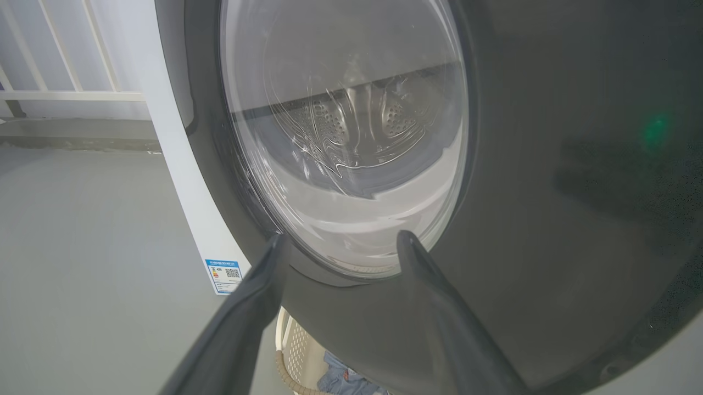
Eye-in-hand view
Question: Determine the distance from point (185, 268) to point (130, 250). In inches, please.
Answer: Measured point to point, point (185, 268) and point (130, 250) are 7.2 inches apart.

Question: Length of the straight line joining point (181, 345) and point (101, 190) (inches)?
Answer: The distance separating point (181, 345) and point (101, 190) is roughly 30.1 inches.

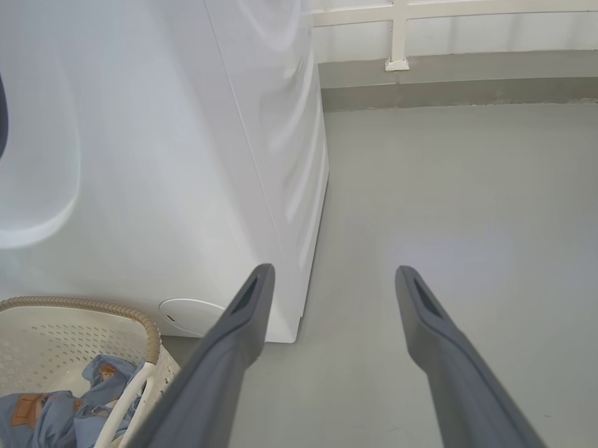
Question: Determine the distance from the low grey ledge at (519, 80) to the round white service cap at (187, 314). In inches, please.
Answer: Measured point to point, the low grey ledge at (519, 80) and the round white service cap at (187, 314) are 37.4 inches apart.

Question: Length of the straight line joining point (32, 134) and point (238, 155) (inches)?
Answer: The distance separating point (32, 134) and point (238, 155) is roughly 6.0 inches.

